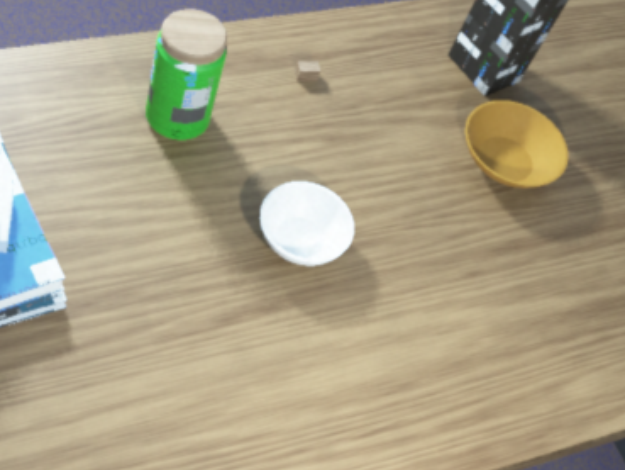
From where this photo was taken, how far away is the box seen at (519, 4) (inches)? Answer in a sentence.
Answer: The box seen at (519, 4) sits about 46.1 inches away.
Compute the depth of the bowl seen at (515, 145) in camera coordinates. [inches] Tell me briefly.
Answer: Close to 48.8 inches.
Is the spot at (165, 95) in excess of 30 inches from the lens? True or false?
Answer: True
